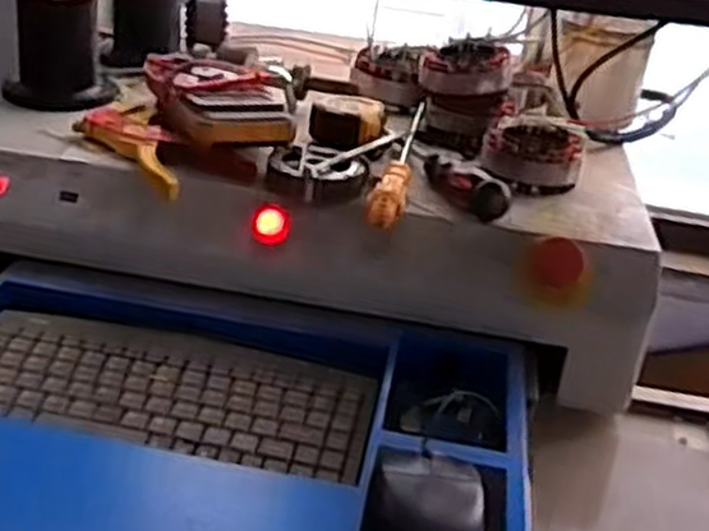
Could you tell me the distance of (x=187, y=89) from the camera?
825mm

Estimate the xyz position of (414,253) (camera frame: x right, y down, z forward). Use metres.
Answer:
(0.046, -0.009, 0.736)

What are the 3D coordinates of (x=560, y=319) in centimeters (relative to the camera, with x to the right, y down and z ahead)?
(15.4, 4.1, 72.1)

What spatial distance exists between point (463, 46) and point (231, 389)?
44.4 cm

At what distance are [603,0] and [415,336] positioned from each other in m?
0.33

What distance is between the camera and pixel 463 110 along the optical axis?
0.94 meters

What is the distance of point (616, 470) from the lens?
2.529ft

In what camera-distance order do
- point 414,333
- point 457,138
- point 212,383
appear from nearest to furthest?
point 212,383, point 414,333, point 457,138

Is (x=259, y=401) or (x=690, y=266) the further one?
(x=690, y=266)

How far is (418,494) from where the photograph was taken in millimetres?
528

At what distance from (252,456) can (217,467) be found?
0.085 ft

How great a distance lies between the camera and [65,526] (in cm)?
52.8

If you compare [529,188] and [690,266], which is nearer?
[529,188]

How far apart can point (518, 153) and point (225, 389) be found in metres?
0.33

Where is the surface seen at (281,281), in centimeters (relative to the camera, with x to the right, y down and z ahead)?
(-5.7, 1.2, 74.2)

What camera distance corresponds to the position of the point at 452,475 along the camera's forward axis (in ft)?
1.79

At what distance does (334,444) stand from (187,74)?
0.39 m

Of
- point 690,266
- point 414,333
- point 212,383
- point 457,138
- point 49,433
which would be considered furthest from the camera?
point 690,266

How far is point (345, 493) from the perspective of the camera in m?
0.59

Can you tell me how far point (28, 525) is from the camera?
1.696 feet

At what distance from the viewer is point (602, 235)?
75.0 centimetres

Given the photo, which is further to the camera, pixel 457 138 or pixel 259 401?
pixel 457 138

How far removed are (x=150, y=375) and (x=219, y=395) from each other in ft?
0.17
